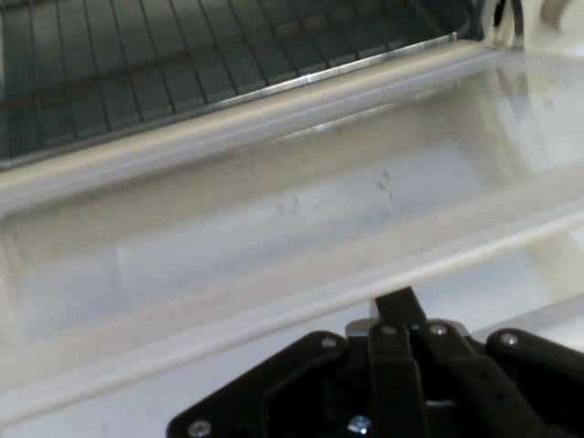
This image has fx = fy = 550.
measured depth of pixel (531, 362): 12.4 cm
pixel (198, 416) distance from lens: 10.5 cm
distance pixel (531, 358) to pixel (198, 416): 7.4 cm
